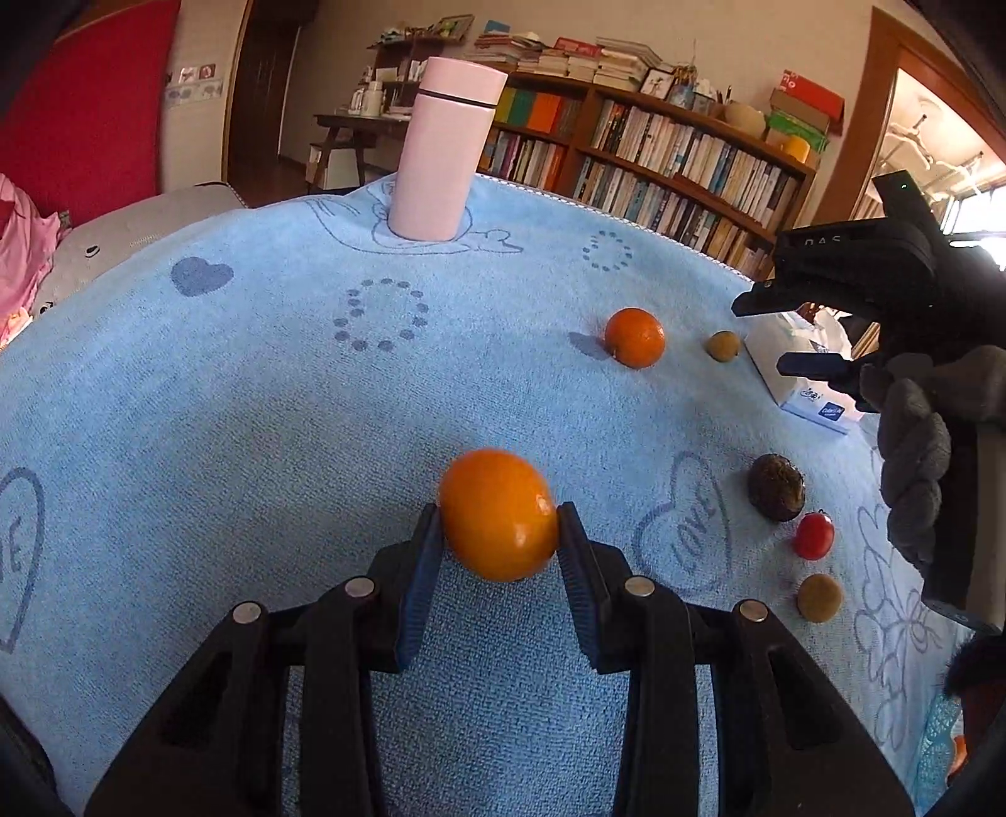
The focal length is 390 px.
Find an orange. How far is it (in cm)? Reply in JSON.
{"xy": [497, 509], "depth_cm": 10.5}
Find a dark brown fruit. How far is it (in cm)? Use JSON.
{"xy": [777, 492], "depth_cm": 16.7}
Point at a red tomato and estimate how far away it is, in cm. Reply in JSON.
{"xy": [815, 531], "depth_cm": 15.2}
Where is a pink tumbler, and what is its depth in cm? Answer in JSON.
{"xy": [459, 95], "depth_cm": 20.5}
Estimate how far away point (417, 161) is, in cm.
24.8
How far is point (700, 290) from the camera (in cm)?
33.9
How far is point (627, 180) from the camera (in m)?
1.137
